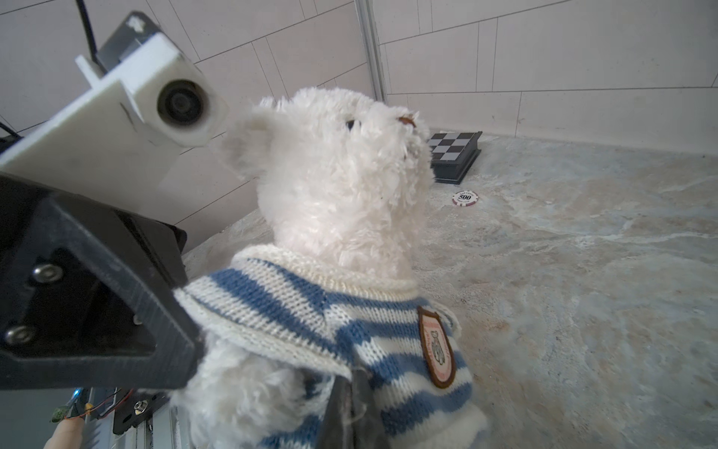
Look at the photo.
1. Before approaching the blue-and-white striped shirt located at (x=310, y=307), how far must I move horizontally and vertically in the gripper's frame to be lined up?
1.1cm left, 3.0cm up.
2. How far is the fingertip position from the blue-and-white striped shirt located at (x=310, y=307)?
Approximately 3.2cm.
